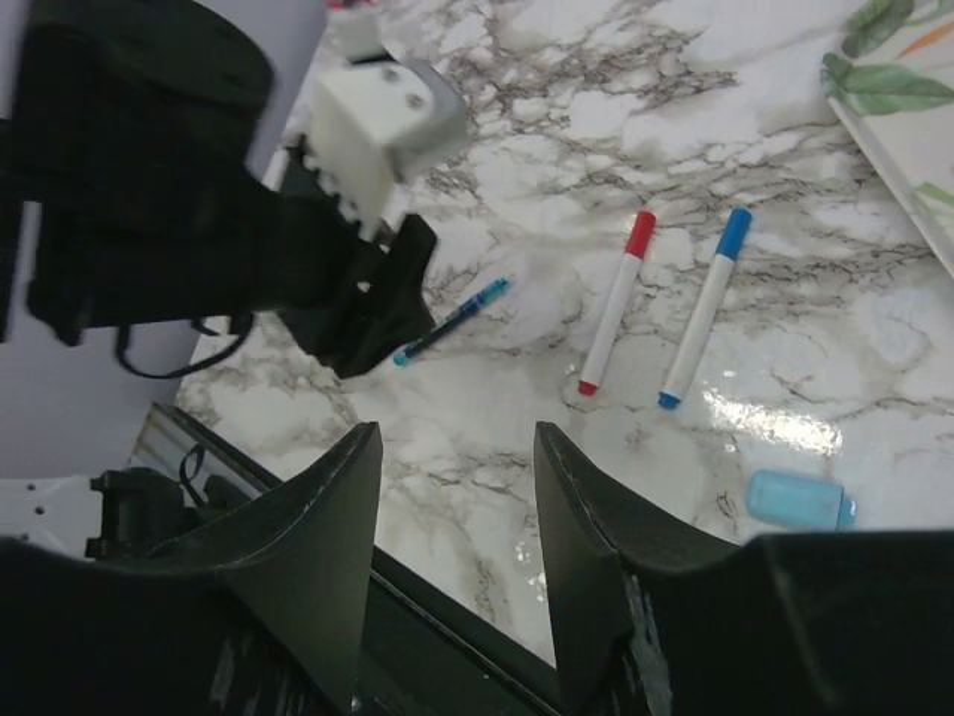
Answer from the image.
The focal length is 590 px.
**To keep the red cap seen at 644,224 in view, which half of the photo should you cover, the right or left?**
Left

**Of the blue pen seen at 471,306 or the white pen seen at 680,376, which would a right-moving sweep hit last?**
The white pen

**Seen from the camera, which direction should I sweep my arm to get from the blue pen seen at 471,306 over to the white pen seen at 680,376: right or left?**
Right

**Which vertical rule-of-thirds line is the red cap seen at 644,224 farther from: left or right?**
Left

